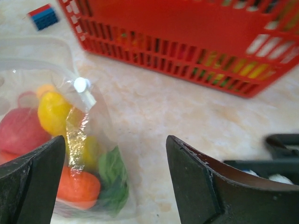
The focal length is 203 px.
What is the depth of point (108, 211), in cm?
28.0
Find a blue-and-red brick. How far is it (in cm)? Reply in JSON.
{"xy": [43, 16], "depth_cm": 50.5}
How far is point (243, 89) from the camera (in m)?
0.361
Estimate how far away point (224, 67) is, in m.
0.340
